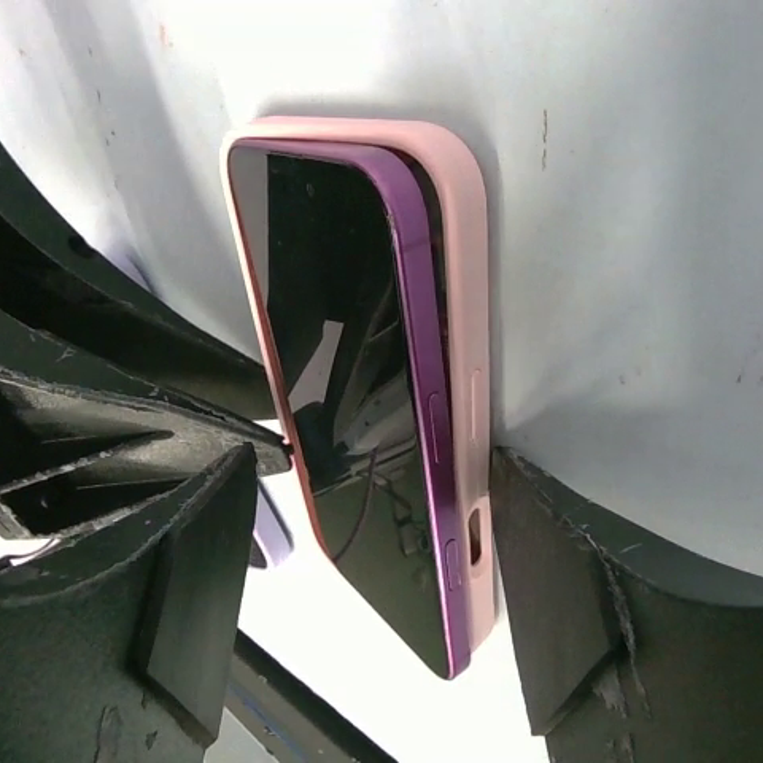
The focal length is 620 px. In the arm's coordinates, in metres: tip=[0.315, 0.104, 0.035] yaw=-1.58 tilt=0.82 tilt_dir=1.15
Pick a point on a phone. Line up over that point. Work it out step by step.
Phone: at (340, 398)
Going straight down, the gripper lands at: (373, 455)
Error right in the image ≈ -0.012 m
Error up in the image ≈ 0.010 m
Image right, in the arm's axes = (cos(yaw), sin(yaw)) = (cos(-1.58), sin(-1.58)) = (-0.009, -1.000)
Image up, in the arm's axes = (-sin(yaw), cos(yaw)) = (1.000, -0.009)
Move = error right × image right + error up × image up = -0.012 × (-0.009, -1.000) + 0.010 × (1.000, -0.009) = (0.010, 0.012) m
New position = tip + move = (0.315, 0.104) + (0.010, 0.012) = (0.325, 0.116) m
Distance to move = √(0.010² + 0.012²) = 0.016 m
Lined up already (within 0.02 m)? 0.016 < 0.02, so yes
